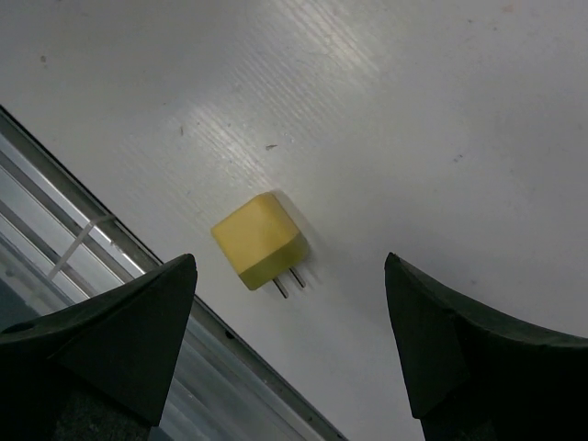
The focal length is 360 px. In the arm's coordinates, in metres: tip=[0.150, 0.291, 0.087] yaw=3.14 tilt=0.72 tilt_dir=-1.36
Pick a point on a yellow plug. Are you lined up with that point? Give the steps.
Yellow plug: at (262, 243)
Where the gripper would land if it went straight down: (317, 227)
Offset right in the image ≈ -0.027 m
Offset up in the image ≈ -0.004 m
Image right, in the arm's axes = (cos(yaw), sin(yaw)) = (cos(3.14), sin(3.14)) = (-1.000, 0.002)
Image up, in the arm's axes = (-sin(yaw), cos(yaw)) = (-0.002, -1.000)
Move = offset right × image right + offset up × image up = -0.027 × (-1.000, 0.002) + (-0.004) × (-0.002, -1.000) = (0.027, 0.004) m
Goal = tip + move = (0.150, 0.291) + (0.027, 0.004) = (0.177, 0.295) m
Distance to move = √(0.027² + 0.004²) = 0.027 m
Lined up (within 0.02 m)? 0.027 ≥ 0.02, so no
